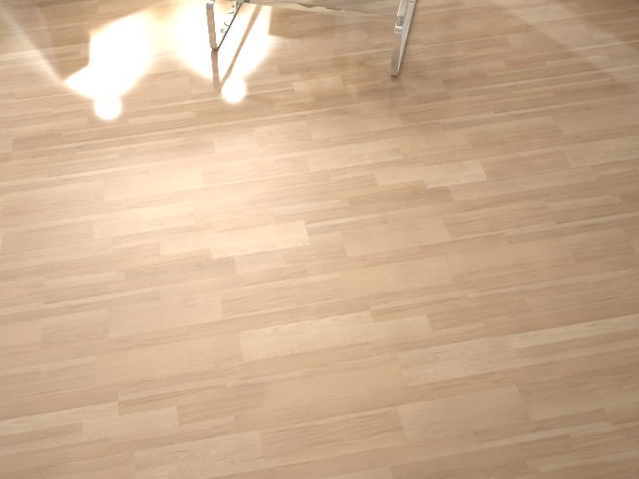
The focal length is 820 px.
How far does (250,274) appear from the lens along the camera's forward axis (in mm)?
2357

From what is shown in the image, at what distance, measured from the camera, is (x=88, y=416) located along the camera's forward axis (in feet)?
6.83

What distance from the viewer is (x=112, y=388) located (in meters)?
2.13

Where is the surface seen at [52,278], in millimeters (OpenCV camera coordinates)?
(-764, 113, 2332)

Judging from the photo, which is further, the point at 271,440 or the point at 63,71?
the point at 63,71

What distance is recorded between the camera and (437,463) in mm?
2038

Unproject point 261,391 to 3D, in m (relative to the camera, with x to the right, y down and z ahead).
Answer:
(-0.15, 0.38, 2.14)

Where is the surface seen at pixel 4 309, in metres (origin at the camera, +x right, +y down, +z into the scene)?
(-0.88, 0.20, 2.27)

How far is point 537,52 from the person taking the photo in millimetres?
2989

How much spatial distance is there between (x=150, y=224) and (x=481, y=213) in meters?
1.00

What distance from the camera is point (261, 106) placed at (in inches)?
110

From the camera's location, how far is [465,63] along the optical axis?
295 cm

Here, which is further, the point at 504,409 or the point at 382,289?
the point at 382,289

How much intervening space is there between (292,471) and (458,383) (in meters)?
0.48

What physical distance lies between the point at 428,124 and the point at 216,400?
46.7 inches

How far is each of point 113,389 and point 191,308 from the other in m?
0.30

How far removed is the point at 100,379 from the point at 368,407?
2.25 ft

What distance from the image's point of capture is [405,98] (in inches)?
111

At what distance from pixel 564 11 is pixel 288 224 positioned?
149 centimetres

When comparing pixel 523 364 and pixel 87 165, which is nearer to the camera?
pixel 523 364

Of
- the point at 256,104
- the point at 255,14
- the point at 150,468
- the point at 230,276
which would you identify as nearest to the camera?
the point at 150,468

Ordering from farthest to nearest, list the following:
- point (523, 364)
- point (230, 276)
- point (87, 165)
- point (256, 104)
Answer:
point (256, 104)
point (87, 165)
point (230, 276)
point (523, 364)

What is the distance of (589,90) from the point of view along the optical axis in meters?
2.86
